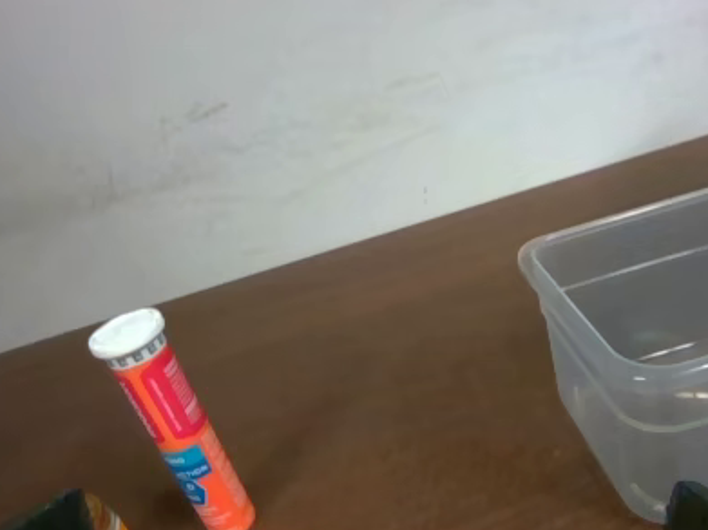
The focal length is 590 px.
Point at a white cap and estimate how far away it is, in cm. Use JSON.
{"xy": [134, 328], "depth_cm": 26.3}
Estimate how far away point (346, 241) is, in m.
0.637
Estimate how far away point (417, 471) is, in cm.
33.3
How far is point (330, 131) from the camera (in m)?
0.580
